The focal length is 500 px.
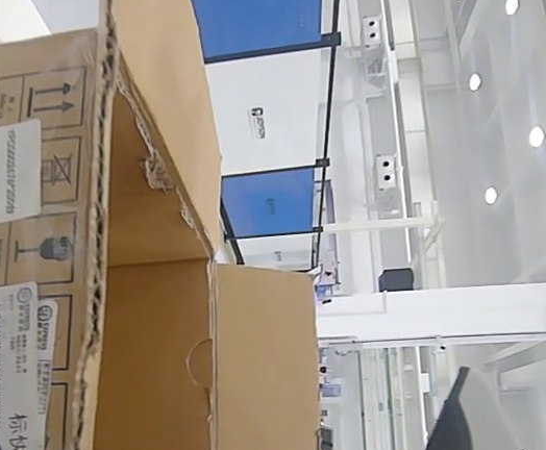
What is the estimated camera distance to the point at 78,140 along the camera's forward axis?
0.232m

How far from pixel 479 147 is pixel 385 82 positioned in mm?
1353

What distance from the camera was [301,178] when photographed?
433.0 cm

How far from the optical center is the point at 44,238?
0.702 feet

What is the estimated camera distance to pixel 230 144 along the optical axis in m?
4.144

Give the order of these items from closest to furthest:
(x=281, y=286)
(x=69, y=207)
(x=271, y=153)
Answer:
(x=69, y=207) → (x=281, y=286) → (x=271, y=153)

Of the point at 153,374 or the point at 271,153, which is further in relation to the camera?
the point at 271,153

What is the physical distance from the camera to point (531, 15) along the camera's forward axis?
5.830 meters

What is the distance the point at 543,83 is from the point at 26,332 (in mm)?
6276

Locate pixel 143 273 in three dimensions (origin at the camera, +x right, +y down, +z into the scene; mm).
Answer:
(-134, 48, 513)

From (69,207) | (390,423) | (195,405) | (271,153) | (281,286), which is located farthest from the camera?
(390,423)

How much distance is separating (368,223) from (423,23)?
263.0cm

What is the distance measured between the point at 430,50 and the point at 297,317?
7141 mm

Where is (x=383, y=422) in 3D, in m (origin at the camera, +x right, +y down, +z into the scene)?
(1.528, 2.626, 6.525)

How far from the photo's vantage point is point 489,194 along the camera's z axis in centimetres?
636.5

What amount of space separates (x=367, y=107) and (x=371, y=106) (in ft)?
0.199

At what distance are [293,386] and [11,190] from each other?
341 millimetres

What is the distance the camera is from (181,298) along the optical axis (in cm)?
49.8

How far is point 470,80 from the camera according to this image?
680.8cm

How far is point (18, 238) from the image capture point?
215mm

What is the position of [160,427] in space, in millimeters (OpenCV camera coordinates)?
(-104, 189, 439)

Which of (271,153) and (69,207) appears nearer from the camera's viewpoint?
(69,207)
